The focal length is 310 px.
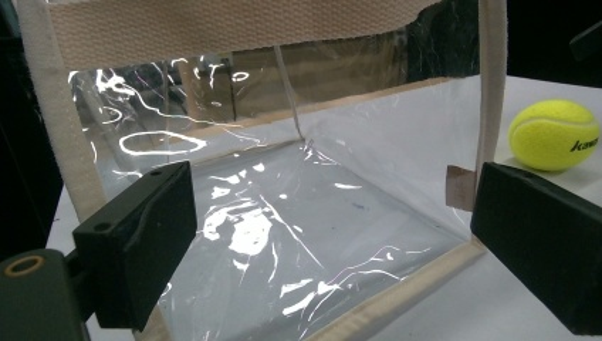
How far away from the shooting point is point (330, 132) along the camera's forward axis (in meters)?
0.42

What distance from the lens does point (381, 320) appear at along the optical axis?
167 millimetres

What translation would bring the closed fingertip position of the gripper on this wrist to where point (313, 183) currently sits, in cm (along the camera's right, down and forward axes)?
(0.2, 1.1, 19.4)

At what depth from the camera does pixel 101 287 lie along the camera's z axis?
0.06 meters

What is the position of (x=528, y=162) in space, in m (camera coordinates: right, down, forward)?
(0.217, -0.008, 0.291)

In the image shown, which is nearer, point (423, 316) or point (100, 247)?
point (100, 247)

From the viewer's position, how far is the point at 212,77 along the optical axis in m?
0.45

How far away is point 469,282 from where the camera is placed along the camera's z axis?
0.19 m

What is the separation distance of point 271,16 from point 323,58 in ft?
1.22

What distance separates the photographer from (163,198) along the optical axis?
0.08m

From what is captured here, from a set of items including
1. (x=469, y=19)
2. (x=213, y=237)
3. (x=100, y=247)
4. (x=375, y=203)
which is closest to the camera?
(x=100, y=247)

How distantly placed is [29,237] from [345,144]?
1.17 m

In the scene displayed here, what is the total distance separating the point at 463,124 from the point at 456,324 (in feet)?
0.42

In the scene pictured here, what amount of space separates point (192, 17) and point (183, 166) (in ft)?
0.20

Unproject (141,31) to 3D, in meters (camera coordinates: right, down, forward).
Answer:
(-0.059, -0.051, 0.113)

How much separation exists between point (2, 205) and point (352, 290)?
1213mm

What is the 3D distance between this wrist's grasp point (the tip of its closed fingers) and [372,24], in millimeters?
68

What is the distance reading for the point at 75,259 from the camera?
6.4 cm

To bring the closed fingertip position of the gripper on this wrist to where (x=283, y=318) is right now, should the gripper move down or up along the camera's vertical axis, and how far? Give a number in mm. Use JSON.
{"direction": "down", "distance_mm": 84}

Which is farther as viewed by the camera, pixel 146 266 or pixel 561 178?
pixel 561 178

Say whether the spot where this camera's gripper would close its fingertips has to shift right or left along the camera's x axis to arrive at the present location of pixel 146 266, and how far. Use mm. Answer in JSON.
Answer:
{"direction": "left", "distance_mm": 45}

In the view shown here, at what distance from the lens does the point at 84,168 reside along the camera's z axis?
0.12 metres

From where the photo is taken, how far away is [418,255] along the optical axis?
0.21m

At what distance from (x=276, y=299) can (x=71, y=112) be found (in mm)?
144

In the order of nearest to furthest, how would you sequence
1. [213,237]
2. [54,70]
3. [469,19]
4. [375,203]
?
[54,70] < [469,19] < [213,237] < [375,203]

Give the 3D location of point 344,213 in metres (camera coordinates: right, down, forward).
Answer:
(0.036, 0.036, 0.261)
